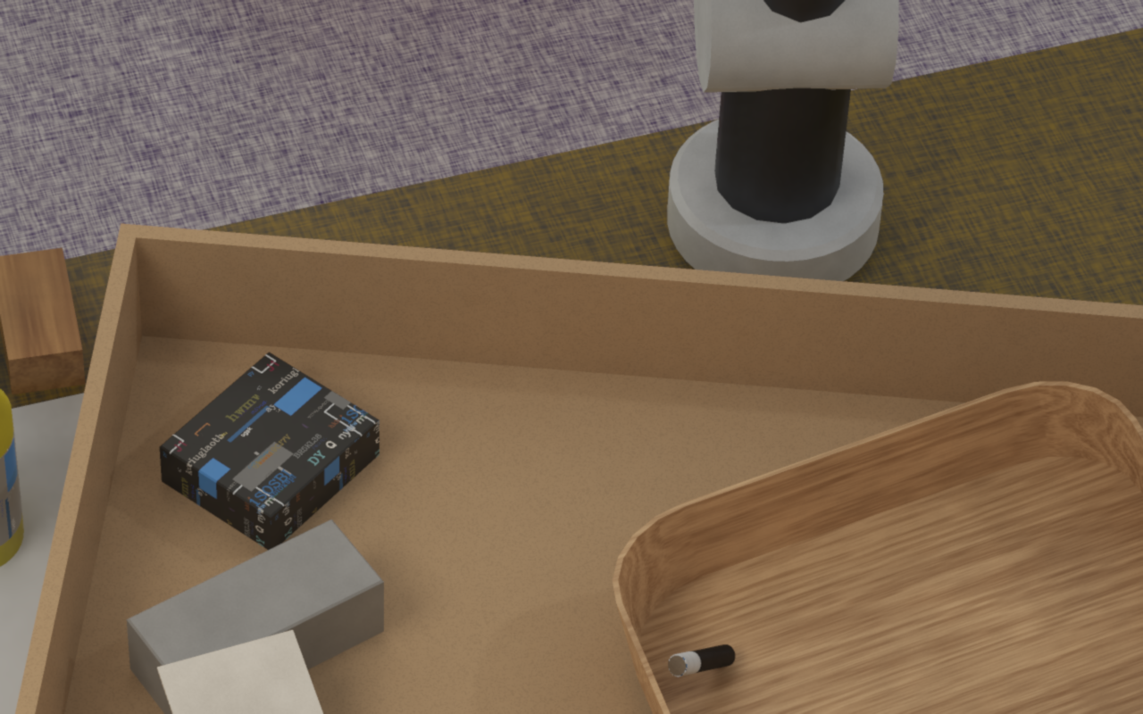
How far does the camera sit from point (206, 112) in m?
3.163

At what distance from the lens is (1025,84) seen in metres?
2.240

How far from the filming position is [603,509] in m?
2.019

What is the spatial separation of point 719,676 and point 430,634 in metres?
0.143

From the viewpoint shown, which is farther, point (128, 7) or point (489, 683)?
point (128, 7)

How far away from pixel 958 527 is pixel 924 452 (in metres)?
0.039

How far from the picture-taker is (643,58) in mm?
3221

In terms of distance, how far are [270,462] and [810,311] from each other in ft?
0.913

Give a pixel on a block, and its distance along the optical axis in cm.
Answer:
(263, 604), 192.1 cm

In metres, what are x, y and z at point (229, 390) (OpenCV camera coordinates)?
(-0.169, 0.017, 2.027)

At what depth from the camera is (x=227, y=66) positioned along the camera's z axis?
3.199 metres

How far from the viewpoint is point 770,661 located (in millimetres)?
1927

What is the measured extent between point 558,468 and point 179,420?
192mm

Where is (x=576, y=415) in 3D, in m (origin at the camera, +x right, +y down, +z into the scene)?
(0.002, 0.029, 2.060)

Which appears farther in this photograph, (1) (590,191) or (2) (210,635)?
(1) (590,191)

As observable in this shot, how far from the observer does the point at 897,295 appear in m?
2.025

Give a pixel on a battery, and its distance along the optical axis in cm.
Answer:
(701, 660), 190.2 cm

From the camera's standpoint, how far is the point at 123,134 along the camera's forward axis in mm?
3144

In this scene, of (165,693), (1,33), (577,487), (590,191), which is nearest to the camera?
(165,693)
